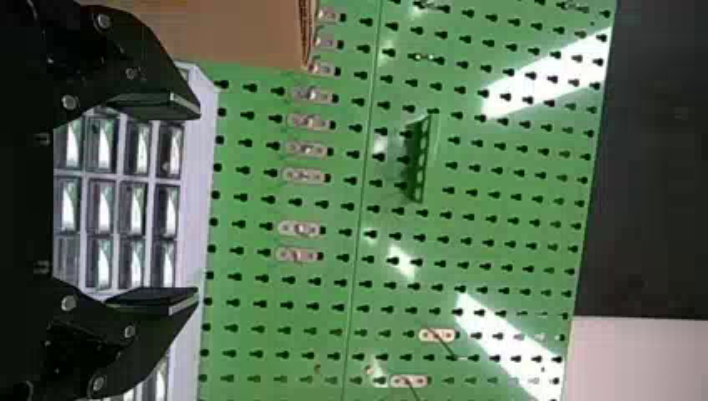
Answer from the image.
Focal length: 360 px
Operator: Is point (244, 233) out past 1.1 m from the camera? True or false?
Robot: false
